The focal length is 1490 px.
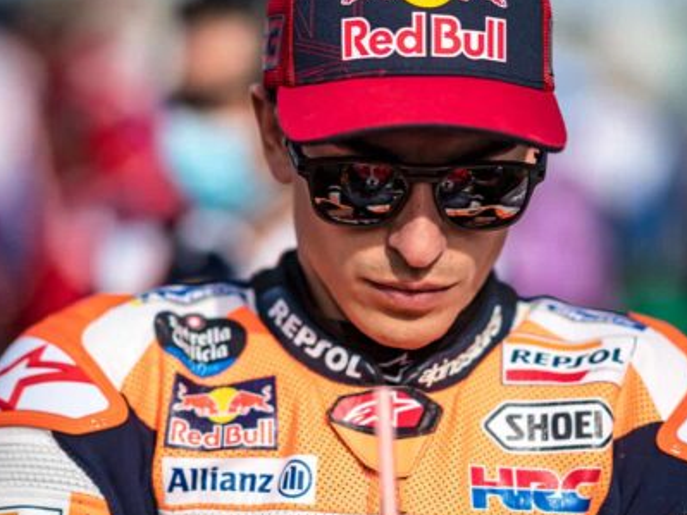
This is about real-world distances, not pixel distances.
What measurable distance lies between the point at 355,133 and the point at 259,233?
185cm

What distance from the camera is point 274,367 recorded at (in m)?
1.96

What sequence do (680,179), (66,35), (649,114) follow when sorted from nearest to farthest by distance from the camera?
(66,35) → (649,114) → (680,179)

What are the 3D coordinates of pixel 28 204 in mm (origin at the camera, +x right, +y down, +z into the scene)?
(-1793, -304, 8490)

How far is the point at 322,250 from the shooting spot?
6.38ft

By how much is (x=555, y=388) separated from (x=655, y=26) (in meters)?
18.7

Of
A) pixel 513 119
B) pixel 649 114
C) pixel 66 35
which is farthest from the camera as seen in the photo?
pixel 649 114

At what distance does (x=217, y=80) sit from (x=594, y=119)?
911 cm

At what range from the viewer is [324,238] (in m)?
1.93

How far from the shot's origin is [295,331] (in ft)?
6.53

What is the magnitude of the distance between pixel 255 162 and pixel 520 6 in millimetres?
2137

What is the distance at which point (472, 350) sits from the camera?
196 cm

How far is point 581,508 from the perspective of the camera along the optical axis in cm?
185

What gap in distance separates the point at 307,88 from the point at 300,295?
0.33 metres

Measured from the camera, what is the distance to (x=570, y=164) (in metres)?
7.41

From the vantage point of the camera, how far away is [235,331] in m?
2.01

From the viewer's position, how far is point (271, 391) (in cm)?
194

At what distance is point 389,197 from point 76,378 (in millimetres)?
461

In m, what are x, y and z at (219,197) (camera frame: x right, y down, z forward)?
(-0.34, -0.17, 4.11)

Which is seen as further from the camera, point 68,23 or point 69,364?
point 68,23

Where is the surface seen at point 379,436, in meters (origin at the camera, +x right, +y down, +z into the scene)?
(0.05, 0.22, 1.86)

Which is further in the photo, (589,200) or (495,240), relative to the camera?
(589,200)

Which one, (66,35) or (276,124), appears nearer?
(276,124)
